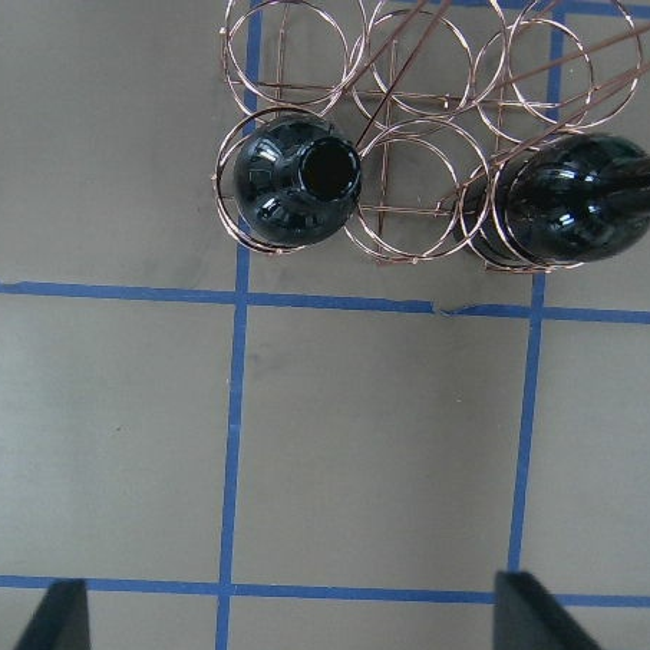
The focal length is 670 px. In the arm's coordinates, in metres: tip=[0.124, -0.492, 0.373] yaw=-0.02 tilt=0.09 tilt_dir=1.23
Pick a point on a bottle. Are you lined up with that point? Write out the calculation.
Bottle: pixel (296, 168)
Going straight down, the gripper lands at: (240, 406)
Offset right in the image ≈ 0.018 m
Offset up in the image ≈ 0.128 m
Image right, in the arm's axes = (cos(yaw), sin(yaw)) = (cos(-0.02), sin(-0.02)) = (1.000, -0.020)
Image up, in the arm's axes = (-sin(yaw), cos(yaw)) = (0.020, 1.000)
Move = offset right × image right + offset up × image up = 0.018 × (1.000, -0.020) + 0.128 × (0.020, 1.000) = (0.021, 0.128) m
Goal = tip + move = (0.124, -0.492) + (0.021, 0.128) = (0.145, -0.364) m
Distance to move = √(0.021² + 0.128²) = 0.130 m
Lined up (within 0.02 m)? 0.130 ≥ 0.02, so no
